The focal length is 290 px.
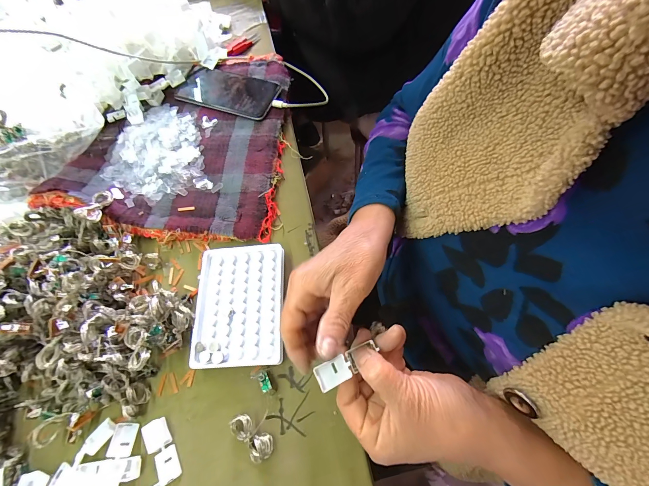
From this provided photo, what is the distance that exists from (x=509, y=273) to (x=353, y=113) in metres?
0.668

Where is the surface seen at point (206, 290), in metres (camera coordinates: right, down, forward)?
(-0.134, 0.055, 0.330)

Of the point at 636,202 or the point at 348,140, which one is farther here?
the point at 348,140

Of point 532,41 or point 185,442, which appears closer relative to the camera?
point 532,41

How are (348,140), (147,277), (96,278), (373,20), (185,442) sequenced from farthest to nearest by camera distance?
1. (348,140)
2. (373,20)
3. (147,277)
4. (96,278)
5. (185,442)

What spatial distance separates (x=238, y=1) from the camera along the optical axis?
0.605m

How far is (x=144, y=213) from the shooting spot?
0.373 m

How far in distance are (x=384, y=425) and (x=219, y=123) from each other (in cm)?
43.0

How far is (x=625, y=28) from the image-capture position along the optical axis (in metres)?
0.118

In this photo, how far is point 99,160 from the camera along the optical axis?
0.414 metres

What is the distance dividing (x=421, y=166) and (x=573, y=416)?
8.27 inches

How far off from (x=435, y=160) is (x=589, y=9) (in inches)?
5.06

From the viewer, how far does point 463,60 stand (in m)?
0.203

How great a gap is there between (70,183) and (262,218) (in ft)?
0.856

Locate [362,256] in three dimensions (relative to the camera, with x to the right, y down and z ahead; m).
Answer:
(0.030, 0.011, 0.232)

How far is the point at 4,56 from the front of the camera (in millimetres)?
531

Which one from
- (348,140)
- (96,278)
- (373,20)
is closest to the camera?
(96,278)

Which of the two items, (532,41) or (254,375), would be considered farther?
(254,375)

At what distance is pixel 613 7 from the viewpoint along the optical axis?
121 millimetres

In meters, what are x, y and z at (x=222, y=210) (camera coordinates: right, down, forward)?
(-0.130, -0.042, 0.369)

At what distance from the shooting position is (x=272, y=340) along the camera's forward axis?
298mm

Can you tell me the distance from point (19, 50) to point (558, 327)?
903 mm

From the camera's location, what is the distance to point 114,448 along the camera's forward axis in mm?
273
